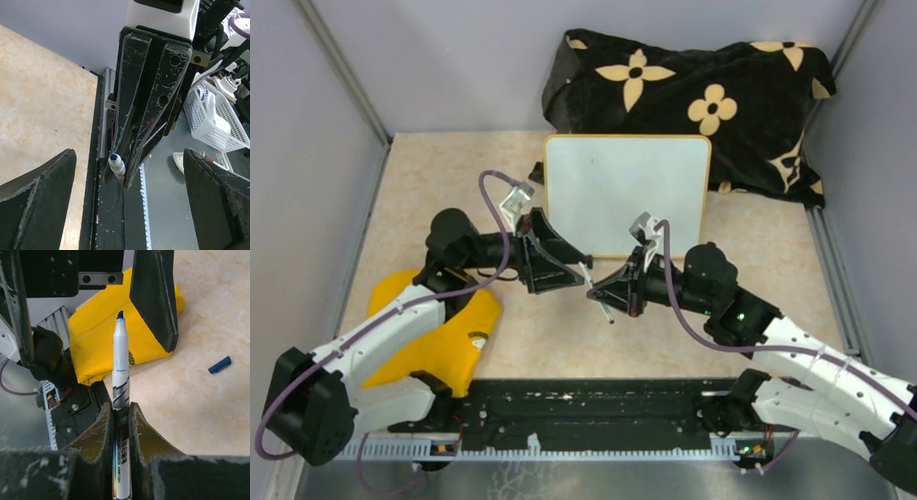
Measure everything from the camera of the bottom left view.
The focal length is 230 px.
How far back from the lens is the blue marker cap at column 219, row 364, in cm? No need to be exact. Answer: 38cm
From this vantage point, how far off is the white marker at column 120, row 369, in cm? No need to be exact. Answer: 12cm
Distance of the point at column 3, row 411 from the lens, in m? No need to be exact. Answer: 0.61m
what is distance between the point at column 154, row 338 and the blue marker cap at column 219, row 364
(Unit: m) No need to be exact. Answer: 0.13m
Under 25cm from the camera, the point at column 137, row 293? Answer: yes
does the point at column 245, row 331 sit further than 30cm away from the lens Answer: yes
